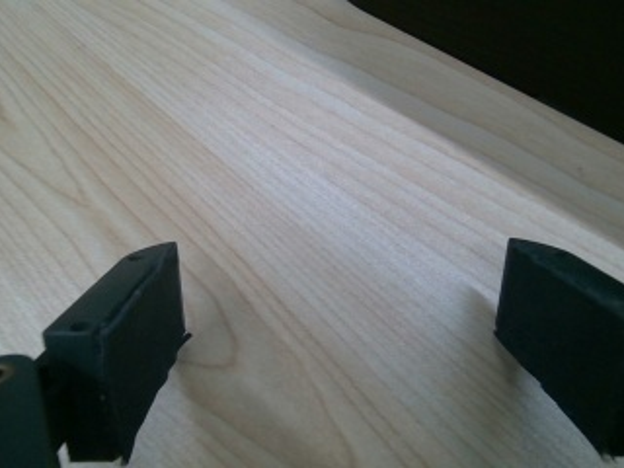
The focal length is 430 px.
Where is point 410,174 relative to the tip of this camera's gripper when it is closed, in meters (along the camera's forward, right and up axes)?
(0.012, 0.022, 0.024)

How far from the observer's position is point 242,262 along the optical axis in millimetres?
114

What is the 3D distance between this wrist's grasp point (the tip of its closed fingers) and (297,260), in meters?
0.011

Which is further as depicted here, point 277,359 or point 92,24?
point 92,24

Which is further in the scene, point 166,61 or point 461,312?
point 166,61

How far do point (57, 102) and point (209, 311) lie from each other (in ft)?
0.318

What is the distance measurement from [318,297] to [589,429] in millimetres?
61

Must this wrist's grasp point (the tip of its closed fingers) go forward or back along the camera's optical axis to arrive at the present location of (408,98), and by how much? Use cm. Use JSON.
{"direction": "forward", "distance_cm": 2.6}

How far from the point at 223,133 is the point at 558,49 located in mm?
101

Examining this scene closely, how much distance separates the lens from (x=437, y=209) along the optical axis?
4.69 inches

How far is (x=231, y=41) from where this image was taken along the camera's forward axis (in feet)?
0.505

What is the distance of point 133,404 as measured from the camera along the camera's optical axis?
67mm

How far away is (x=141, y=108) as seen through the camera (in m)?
0.141

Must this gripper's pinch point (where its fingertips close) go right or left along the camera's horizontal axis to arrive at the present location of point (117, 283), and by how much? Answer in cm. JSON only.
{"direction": "left", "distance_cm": 4.0}

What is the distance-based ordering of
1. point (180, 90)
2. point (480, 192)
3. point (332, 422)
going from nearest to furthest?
1. point (332, 422)
2. point (480, 192)
3. point (180, 90)

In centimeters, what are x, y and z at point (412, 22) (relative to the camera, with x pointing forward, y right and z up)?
(14.7, 3.5, 7.3)

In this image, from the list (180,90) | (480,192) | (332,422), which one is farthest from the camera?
(180,90)

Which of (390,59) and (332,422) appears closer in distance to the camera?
(332,422)

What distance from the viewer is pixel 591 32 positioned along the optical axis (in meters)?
0.111

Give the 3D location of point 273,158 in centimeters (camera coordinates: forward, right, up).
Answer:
(12.9, -1.2, 2.3)

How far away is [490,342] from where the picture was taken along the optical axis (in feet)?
0.335

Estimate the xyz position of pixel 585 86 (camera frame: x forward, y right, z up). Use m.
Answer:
(0.122, 0.079, 0.042)

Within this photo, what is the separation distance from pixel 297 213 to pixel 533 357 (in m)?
0.068

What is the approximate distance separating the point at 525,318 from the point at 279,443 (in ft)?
0.190

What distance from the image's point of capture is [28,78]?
150 mm

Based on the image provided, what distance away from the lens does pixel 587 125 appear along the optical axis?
130 mm

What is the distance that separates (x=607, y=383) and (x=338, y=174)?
0.082m
